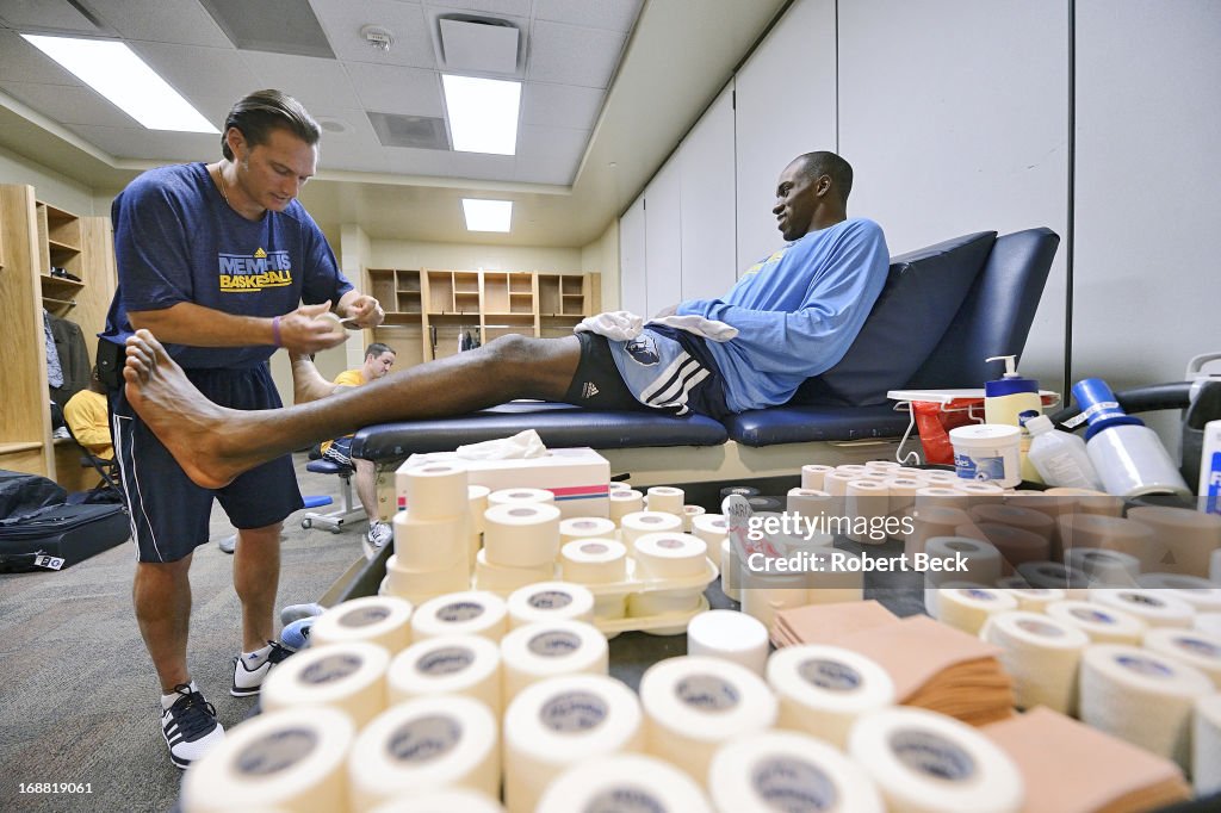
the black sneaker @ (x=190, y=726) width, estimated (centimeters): 11.9
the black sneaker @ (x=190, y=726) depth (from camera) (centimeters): 112.5
